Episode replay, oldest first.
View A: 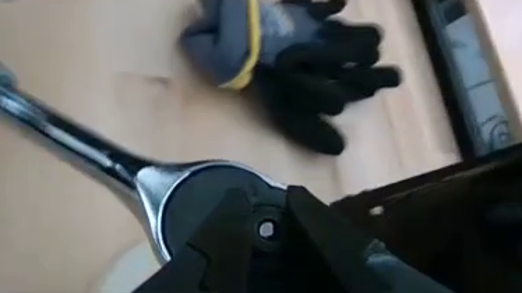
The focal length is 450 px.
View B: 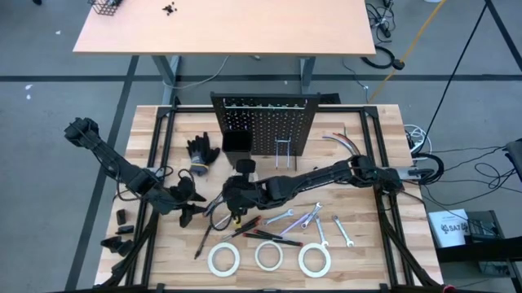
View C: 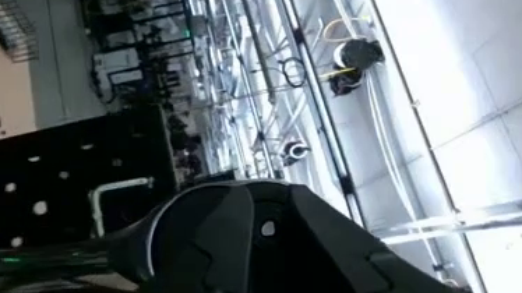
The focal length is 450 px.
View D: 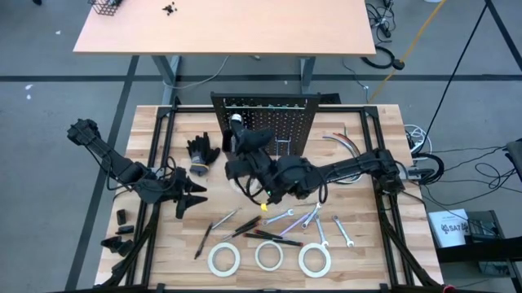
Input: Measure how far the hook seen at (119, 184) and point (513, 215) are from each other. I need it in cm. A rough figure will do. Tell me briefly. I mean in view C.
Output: 281 centimetres
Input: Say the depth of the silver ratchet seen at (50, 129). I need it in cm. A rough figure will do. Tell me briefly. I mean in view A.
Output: Roughly 13 centimetres from the viewpoint.
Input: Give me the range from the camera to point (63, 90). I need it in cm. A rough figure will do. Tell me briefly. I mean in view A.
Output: 24 centimetres.
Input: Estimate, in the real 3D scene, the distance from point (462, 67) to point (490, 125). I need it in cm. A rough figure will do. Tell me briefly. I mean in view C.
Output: It's about 38 centimetres.
